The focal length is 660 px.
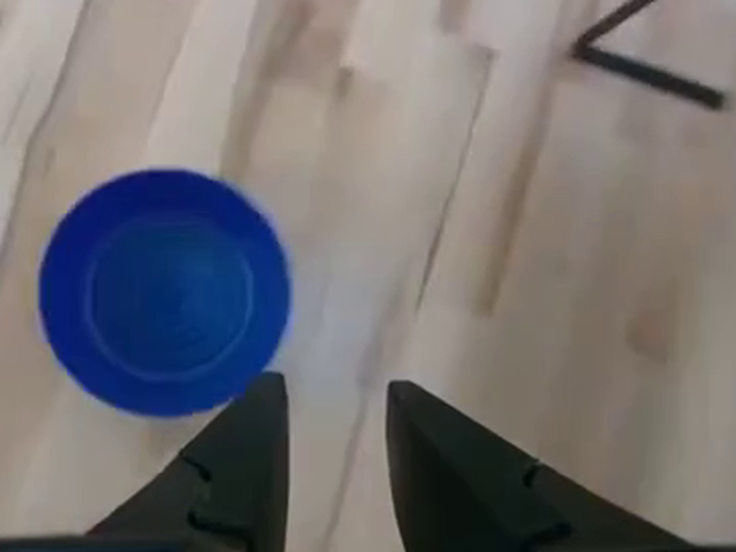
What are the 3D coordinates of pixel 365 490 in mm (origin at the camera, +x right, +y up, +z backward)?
(-2, -121, -371)

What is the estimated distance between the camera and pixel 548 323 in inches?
16.15

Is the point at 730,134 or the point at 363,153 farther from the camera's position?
the point at 730,134

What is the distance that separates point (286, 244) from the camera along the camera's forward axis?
36.9cm

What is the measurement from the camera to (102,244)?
0.333m

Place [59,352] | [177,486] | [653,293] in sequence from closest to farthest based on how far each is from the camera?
[177,486]
[59,352]
[653,293]

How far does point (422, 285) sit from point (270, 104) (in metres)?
0.136

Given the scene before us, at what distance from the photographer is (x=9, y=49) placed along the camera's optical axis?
33.4cm

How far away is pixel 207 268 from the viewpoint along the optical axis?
35.4 cm

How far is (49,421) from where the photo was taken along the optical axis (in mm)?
326

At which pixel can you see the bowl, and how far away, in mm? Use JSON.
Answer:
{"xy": [167, 291], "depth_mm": 348}

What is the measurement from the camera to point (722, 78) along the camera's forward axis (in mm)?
460

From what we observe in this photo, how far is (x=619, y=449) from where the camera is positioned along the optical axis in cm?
41.8

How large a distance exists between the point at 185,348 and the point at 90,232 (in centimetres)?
7.9

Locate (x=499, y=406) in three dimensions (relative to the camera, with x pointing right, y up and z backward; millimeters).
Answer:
(76, -77, -397)

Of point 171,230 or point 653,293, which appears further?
point 653,293

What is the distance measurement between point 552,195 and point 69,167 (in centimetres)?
28.3

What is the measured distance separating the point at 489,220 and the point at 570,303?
2.81 inches
